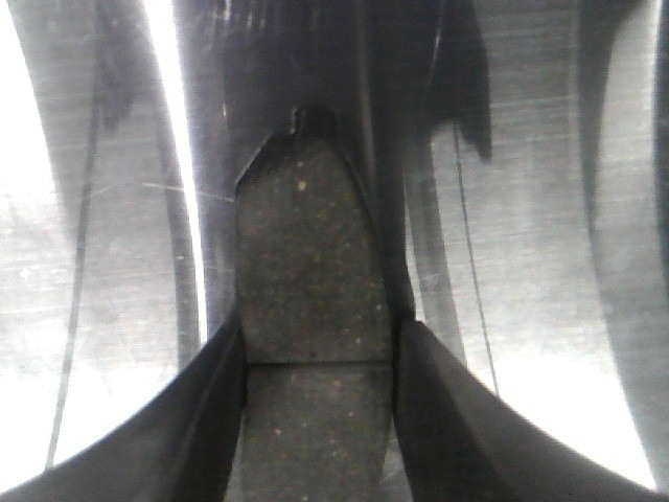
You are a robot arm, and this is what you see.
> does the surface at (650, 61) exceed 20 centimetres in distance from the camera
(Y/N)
N
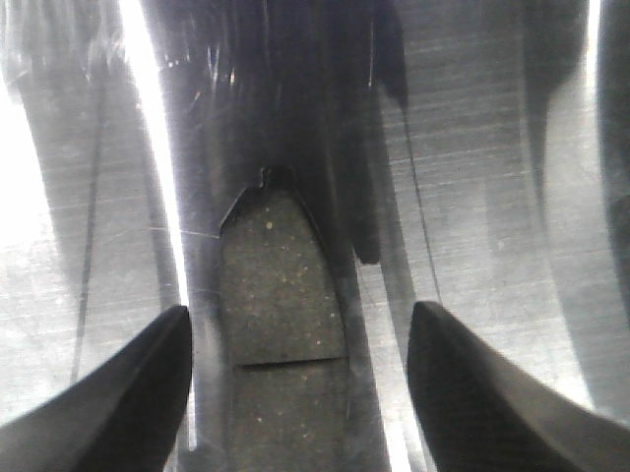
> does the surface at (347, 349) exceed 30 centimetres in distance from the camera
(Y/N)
N
